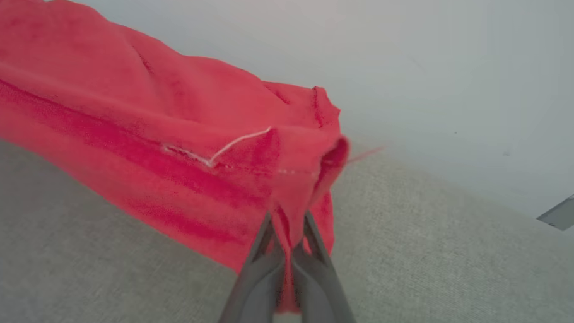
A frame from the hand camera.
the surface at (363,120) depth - 16.9 inches.
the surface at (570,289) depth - 8.8 inches.
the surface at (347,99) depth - 16.3 inches.
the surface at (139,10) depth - 16.9 inches.
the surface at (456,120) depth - 15.0 inches.
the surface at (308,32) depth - 14.5 inches.
